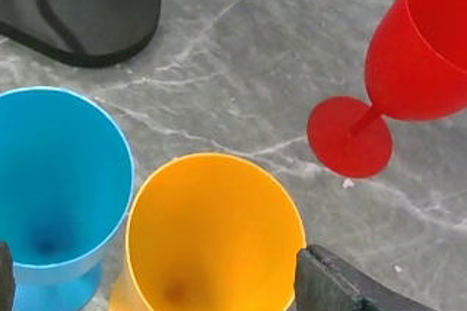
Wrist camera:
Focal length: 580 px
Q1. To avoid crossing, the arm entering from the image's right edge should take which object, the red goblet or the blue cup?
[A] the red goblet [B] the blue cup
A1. A

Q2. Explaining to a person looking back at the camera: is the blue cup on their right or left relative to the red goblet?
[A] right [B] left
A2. A

